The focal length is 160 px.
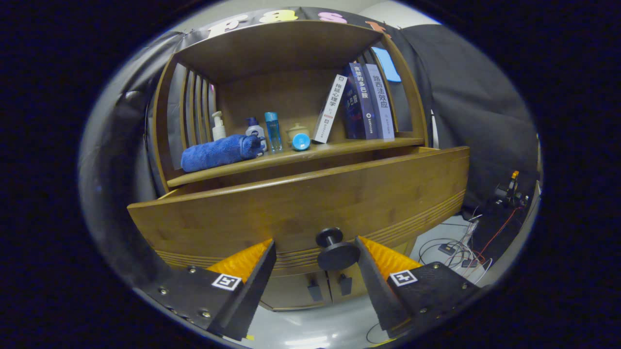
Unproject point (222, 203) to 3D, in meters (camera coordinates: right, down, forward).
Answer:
(-0.082, 0.023, 0.124)

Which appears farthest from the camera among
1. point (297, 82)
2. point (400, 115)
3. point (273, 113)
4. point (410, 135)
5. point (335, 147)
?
point (400, 115)

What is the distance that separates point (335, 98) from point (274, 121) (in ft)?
0.671

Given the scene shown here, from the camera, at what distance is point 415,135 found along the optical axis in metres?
0.300

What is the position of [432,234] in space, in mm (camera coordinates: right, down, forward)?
(843, 439, 836)

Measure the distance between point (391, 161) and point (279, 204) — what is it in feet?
0.380

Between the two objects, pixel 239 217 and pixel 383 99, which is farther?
pixel 383 99

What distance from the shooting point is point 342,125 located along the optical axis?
1.844ft

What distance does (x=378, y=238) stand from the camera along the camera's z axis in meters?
0.164

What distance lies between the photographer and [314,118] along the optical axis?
563 mm

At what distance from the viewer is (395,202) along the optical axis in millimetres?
157

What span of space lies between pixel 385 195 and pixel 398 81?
0.909 meters

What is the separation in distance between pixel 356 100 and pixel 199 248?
19.11 inches

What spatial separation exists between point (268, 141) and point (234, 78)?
13.85 inches

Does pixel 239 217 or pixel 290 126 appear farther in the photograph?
pixel 290 126

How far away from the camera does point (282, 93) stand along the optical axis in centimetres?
50.8

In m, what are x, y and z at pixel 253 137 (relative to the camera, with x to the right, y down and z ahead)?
(-0.131, -0.108, 0.312)

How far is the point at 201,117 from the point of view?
348mm

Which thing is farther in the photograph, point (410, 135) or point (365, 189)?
point (410, 135)

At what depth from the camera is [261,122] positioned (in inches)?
20.77

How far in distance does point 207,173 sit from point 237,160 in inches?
2.76

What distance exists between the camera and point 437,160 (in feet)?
0.503

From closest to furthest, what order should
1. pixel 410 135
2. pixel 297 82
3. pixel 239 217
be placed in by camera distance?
pixel 239 217 < pixel 410 135 < pixel 297 82
